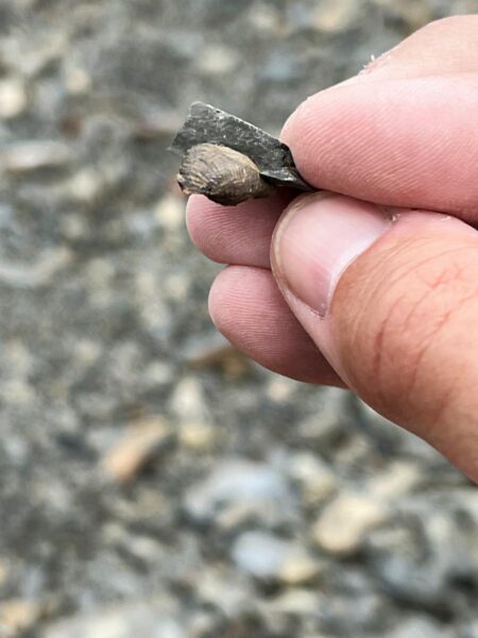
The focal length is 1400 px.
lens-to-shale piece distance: 180 millimetres
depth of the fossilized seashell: 177 millimetres
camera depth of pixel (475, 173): 195 millimetres
